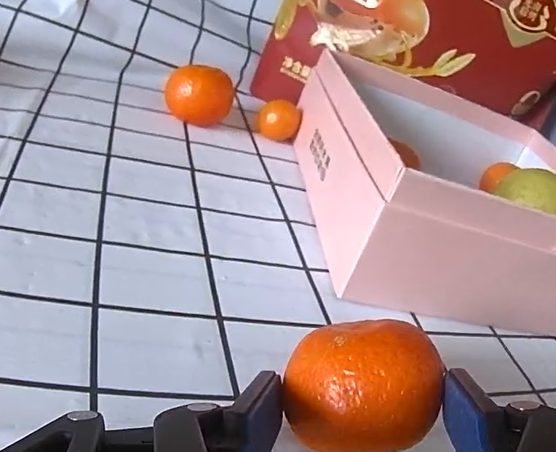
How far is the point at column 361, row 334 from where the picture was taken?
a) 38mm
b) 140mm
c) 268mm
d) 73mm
b)
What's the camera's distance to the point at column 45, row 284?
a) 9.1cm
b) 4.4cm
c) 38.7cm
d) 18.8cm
d)
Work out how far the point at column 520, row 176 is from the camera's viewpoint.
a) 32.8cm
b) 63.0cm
a)
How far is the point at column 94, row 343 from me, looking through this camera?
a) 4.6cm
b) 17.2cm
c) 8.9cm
b)
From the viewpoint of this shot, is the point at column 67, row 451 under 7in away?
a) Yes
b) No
a)
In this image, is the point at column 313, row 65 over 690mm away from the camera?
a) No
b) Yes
a)
